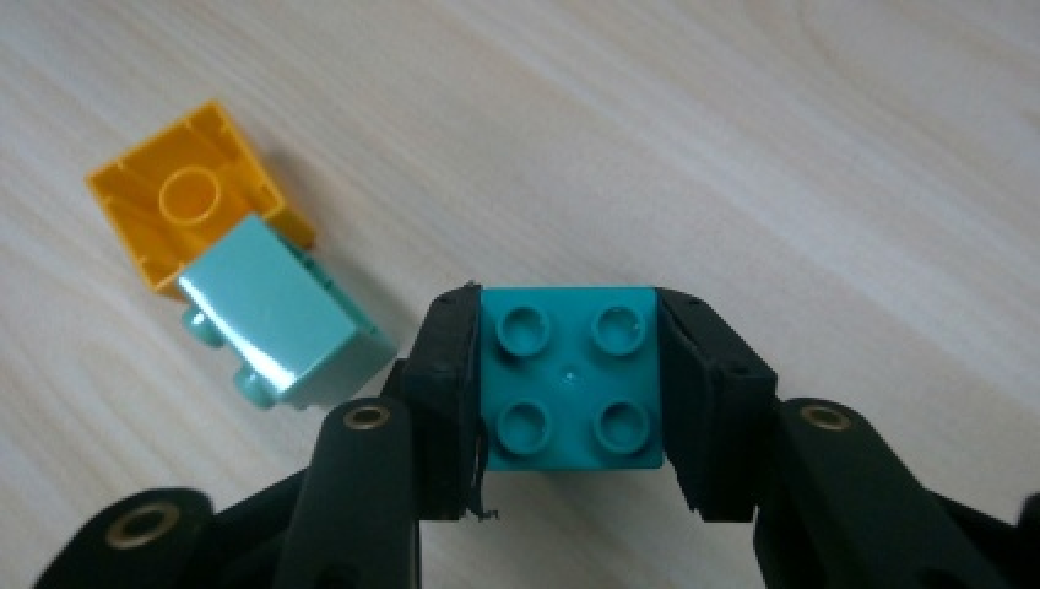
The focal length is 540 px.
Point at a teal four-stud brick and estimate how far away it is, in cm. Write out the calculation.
Pixel: (570, 376)
Edge pixels: (572, 288), (572, 469)
Size in pixels = 469 - 288 = 181 px
Physical size ≈ 3.1 cm
Distance from the camera = focal length · physical size / size in pixels = 540 · 3.1 / 181 = 9.2 cm
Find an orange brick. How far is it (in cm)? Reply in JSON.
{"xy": [185, 195], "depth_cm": 11.6}
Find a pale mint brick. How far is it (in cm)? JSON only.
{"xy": [275, 315], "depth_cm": 9.7}
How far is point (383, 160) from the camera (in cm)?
13.8
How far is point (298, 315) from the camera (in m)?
0.097
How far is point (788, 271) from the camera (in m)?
0.131
